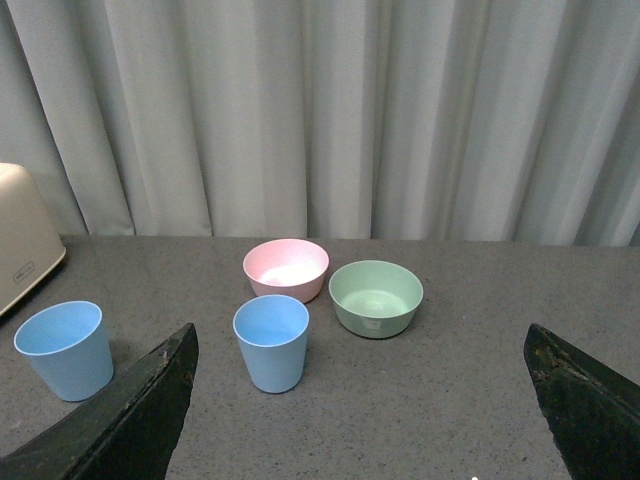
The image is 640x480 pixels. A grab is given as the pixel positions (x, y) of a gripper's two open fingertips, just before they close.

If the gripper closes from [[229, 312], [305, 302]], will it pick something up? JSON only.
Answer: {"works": false, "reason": "slips"}

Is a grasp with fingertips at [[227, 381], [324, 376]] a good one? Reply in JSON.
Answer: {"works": false, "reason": "slips"}

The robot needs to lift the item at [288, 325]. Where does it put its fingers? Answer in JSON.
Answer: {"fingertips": [[229, 344], [316, 335]]}

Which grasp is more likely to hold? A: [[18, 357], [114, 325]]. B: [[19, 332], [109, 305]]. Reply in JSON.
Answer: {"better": "A", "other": "slips"}

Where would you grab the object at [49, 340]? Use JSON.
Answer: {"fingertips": [[15, 366], [113, 325]]}

